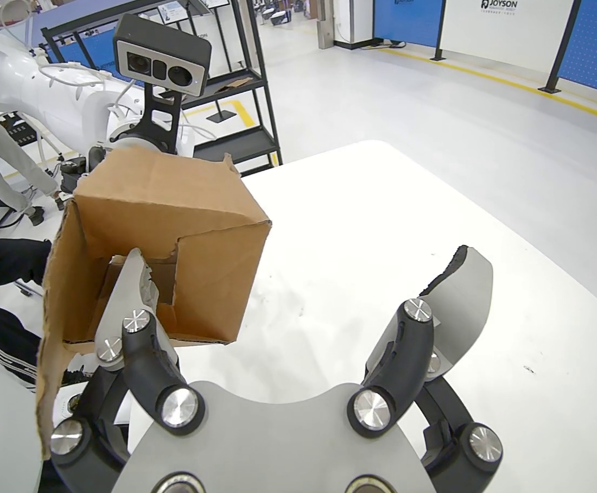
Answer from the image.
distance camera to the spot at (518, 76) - 250 cm
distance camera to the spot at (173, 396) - 6 cm
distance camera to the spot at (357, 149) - 65 cm
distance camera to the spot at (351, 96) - 273 cm
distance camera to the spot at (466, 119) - 209 cm
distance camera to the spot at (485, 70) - 272 cm
